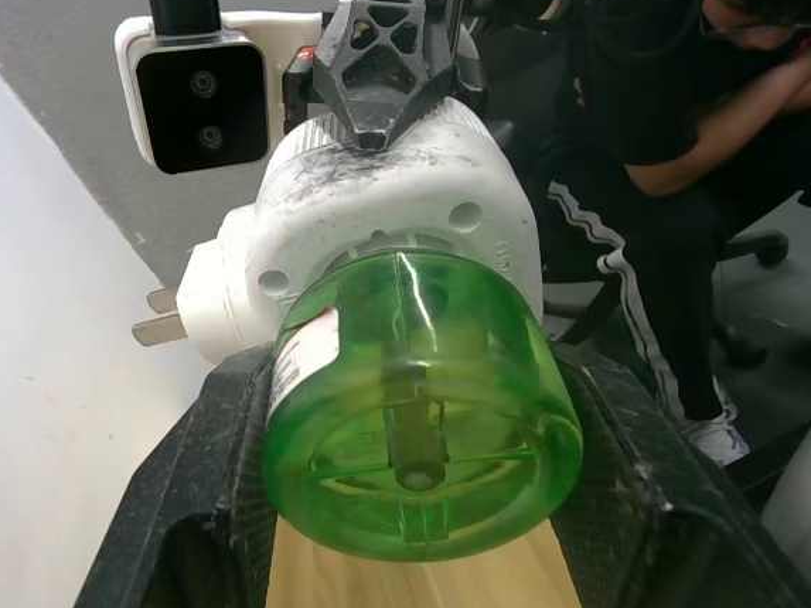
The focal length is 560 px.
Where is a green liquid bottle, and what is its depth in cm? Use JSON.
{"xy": [425, 431], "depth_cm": 6.7}
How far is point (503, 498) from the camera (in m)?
0.076
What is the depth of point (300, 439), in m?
0.067
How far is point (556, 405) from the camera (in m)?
0.066
